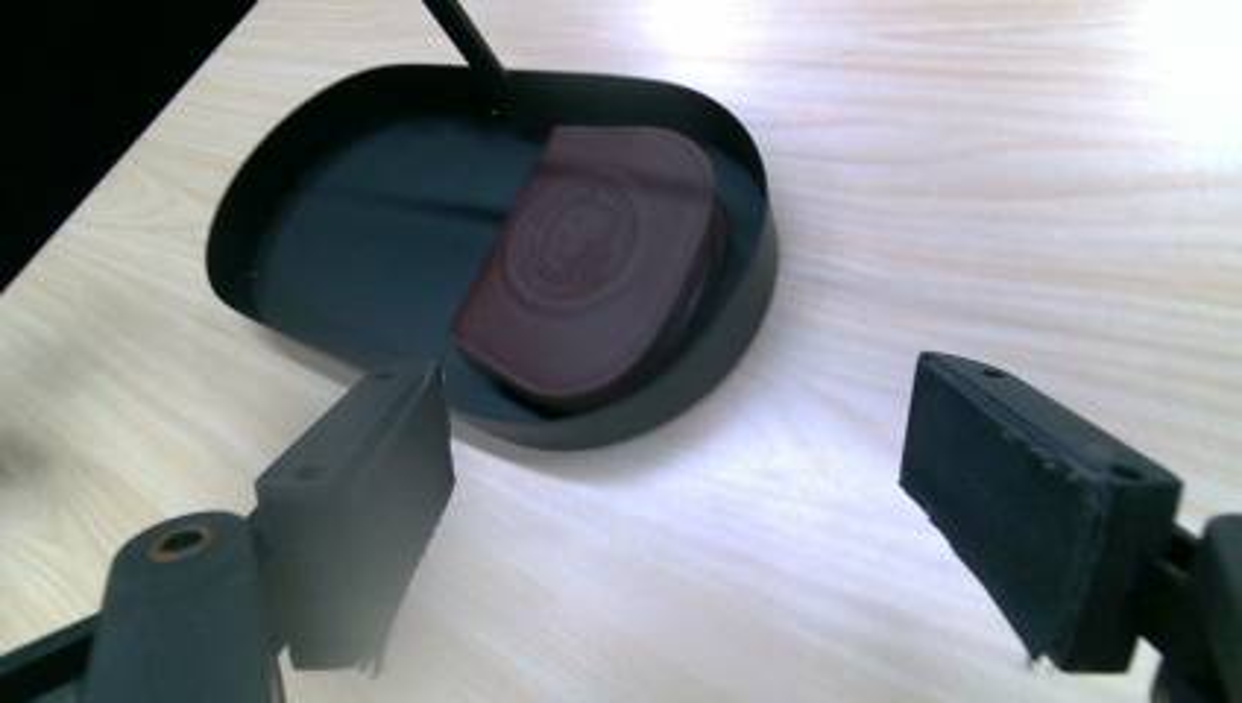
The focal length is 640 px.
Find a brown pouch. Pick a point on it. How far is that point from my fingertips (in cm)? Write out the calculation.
Where the fingertips would meet: at (670, 388), depth ≈ 11.2 cm
Brown pouch: at (584, 300), depth ≈ 22.1 cm
Ahead = object depth − fingertip depth = 22.1 − 11.2 = 10.9 cm
Right of the fingertips ≈ -2.1 cm
Down from the fingertips ≈ -2.4 cm
Straight-line distance = √(ahead² + right² + down²) = √(10.9² + (-2.1)² + (-2.4)²) = 11.4 cm
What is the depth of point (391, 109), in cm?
35.9
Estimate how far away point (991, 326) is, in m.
0.197
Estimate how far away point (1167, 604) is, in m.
0.062
